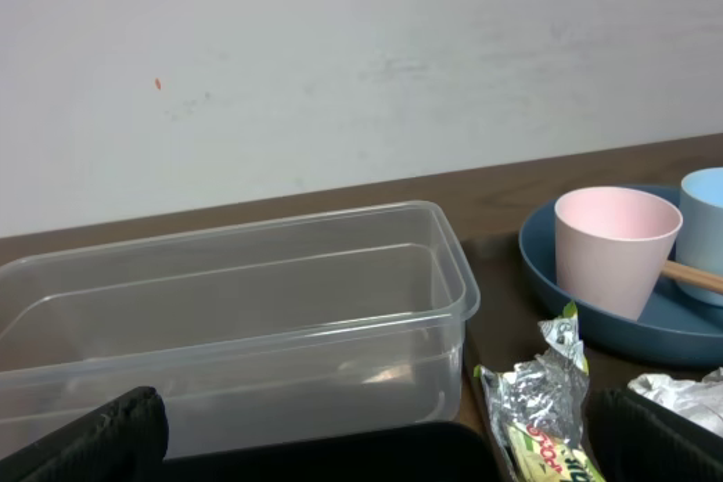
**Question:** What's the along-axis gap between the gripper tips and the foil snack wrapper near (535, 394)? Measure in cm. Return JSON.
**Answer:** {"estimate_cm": 13.1}

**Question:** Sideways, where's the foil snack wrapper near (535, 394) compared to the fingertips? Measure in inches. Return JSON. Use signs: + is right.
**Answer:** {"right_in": 3.8}

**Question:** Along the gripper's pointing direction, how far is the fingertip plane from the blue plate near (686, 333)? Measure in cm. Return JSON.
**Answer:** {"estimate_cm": 13.4}

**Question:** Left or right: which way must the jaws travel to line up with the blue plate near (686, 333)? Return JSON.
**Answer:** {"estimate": "right"}

